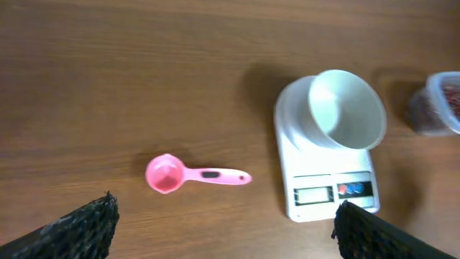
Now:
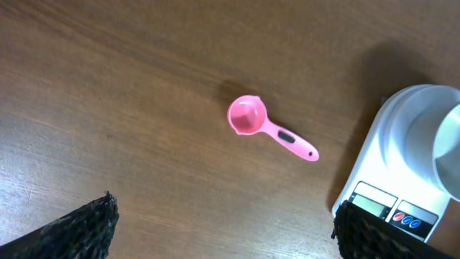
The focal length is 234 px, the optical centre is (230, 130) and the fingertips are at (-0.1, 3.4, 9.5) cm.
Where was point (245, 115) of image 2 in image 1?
[166, 174]
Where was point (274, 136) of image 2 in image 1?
[200, 179]
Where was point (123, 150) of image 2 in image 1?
out of view
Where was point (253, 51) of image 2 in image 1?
[148, 120]
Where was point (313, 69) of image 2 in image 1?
[206, 110]
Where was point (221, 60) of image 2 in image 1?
[123, 141]
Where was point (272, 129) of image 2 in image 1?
[194, 174]
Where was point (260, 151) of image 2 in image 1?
[196, 199]
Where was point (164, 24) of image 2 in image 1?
[58, 135]
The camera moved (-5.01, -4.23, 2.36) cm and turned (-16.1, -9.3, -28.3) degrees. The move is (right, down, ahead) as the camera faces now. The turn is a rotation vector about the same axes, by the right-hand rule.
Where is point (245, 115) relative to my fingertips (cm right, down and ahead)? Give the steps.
In image 1: (166, 174)
Lens distortion: small
With the camera's turn undone = (166, 174) rotated by (16.1, 9.3, 28.3) degrees = (207, 84)
Disparity in x = 207 - 245 = -38 px
Pixels from centre = 207 - 230 = -23 px
Depth = (focal length * move right - pixels from centre * move ahead) / disparity = (234 * (-5.01) - (-23) * 2.36) / (-38) = (-1172.34 - (-54.28)) / (-38) = -1118.06 / (-38) = 29.4 cm
Right of the camera = (x - centre x) * depth / focal length = (245 - 230) * 29.4 / 234 = 1.9 cm
Down from the camera = (y - centre y) * depth / focal length = (115 - 130) * 29.4 / 234 = -1.9 cm
Offset = (right, down, depth) - fingertips = (1.9, -1.9, 29.4) - (-0.1, 3.4, 9.5) = (2.0, -5.3, 19.9) cm
Would closing now pinch that exact spot? no
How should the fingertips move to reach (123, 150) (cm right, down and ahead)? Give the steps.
In image 1: out of view, so can't triangulate
Depth: about 27.5 cm
Right of the camera = (x - centre x) * depth / focal length = (123 - 230) * 27.5 / 234 = -12.6 cm
Down from the camera = (y - centre y) * depth / focal length = (150 - 130) * 27.5 / 234 = 2.4 cm
Offset = (right, down, depth) - fingertips = (-12.6, 2.4, 27.5) - (-0.1, 3.4, 9.5) = (-12.5, -1.0, 18.0) cm
Would closing now pinch that exact spot? no
